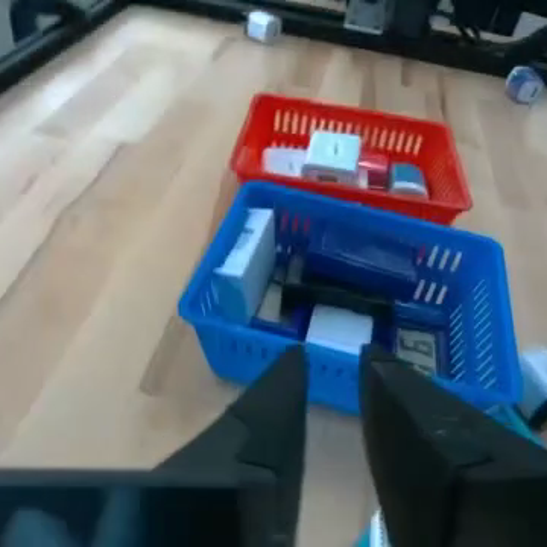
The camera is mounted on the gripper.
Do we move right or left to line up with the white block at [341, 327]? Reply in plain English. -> Aligning the TCP with the white block at [341, 327] requires a shift to the right.
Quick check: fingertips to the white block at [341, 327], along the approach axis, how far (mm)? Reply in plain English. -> In the pointing direction, the distance still to close between the jaws and the white block at [341, 327] is 146 mm.
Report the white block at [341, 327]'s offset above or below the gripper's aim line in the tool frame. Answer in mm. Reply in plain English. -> The up/down move of the end effector in its own frame that lines it up with the white block at [341, 327] is 61 mm down.
